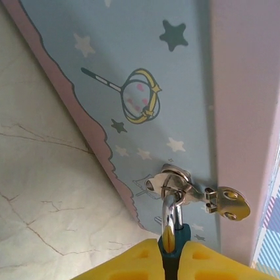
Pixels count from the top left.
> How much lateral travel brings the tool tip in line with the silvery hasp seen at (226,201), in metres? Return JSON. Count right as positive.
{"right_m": 0.020}
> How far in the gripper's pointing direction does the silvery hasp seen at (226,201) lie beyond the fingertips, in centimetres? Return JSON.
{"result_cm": 1.1}
